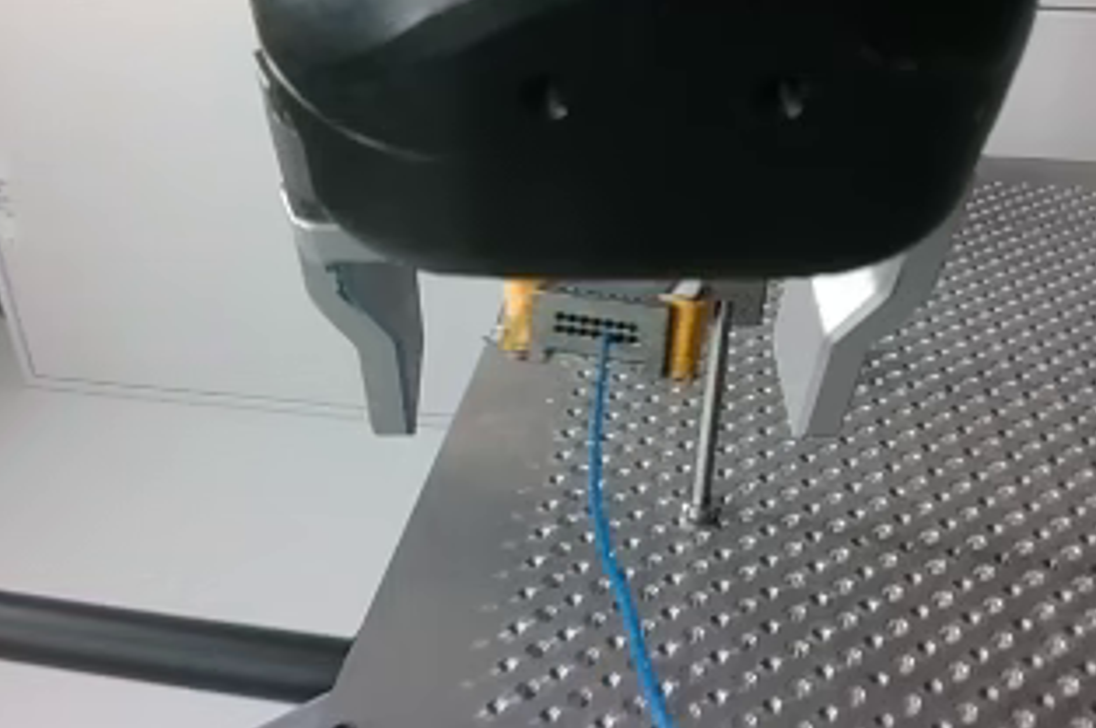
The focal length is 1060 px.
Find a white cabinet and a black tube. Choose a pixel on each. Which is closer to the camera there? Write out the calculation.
White cabinet: at (152, 201), depth ~ 164.5 cm
Black tube: at (33, 638), depth ~ 47.3 cm
Compare the depths: 47.3 < 164.5
Closer: black tube
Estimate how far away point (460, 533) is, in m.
0.484
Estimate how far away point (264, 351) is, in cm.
176.0
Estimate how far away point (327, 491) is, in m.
1.636
